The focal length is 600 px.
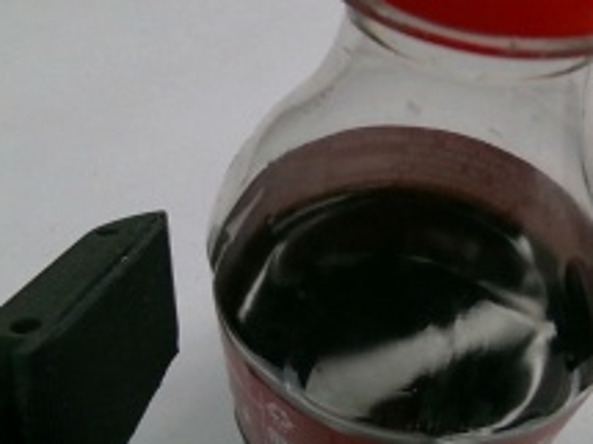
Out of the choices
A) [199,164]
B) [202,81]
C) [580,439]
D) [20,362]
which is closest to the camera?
[20,362]

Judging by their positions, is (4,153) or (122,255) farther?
(4,153)

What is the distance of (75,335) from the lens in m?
0.07

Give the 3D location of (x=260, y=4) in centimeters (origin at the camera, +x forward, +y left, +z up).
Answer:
(33.2, 1.8, 11.8)

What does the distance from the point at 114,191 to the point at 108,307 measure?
0.542ft

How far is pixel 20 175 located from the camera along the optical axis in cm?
24.7

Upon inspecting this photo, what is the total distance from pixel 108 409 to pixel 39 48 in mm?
265

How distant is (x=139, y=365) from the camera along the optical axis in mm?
90

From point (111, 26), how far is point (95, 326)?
0.894ft

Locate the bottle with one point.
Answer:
(417, 313)

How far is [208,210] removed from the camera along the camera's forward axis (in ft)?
0.76

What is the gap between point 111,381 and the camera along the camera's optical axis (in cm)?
8.3

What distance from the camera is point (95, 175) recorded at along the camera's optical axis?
0.25 m

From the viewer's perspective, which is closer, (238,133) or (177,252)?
(177,252)

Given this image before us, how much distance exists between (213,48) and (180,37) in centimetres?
1.9

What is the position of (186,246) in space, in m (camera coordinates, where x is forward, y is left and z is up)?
(0.221, 0.039, -0.009)

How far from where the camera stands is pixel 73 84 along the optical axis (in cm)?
28.6

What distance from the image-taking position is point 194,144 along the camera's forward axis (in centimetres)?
25.8
